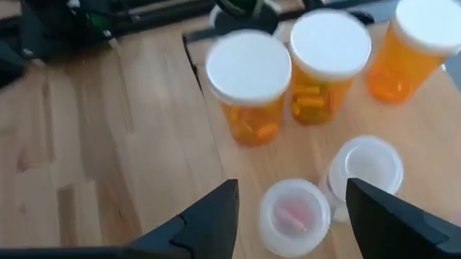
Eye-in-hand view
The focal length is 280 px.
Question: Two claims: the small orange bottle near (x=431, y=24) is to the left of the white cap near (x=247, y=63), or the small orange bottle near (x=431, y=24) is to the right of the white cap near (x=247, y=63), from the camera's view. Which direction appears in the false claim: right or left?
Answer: Left.

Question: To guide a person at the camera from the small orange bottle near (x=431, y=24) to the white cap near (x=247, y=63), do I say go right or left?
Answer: Left.

